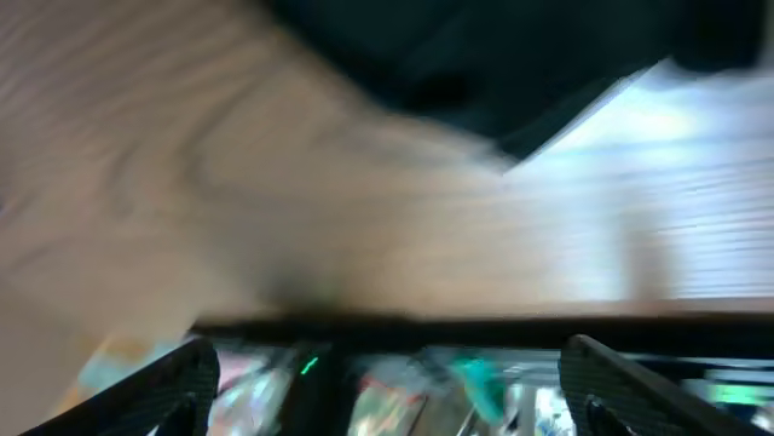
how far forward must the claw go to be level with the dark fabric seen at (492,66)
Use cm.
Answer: around 6.5 cm
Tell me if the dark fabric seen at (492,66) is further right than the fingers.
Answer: yes
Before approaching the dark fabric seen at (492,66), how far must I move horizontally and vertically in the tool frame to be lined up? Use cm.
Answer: right 3.4 cm, up 6.1 cm
